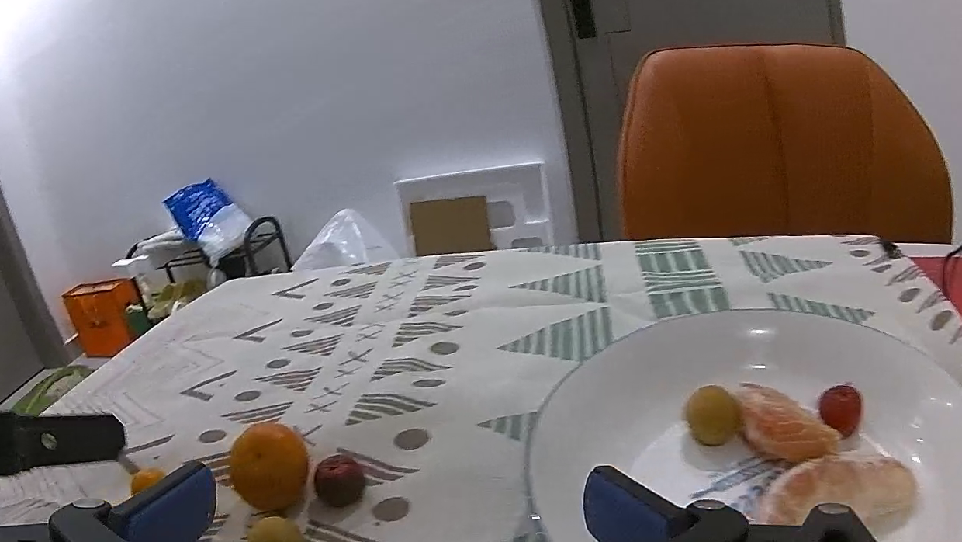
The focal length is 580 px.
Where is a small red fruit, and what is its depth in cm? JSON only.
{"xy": [839, 404], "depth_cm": 20.3}
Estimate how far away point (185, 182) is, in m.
2.058
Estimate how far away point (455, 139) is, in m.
1.663
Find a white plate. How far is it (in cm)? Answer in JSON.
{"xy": [614, 411], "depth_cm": 25.0}
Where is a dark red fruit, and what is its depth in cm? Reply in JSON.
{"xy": [339, 477], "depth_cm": 26.6}
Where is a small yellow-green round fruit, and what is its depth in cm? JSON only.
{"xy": [714, 418], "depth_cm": 22.7}
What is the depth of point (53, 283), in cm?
250.2
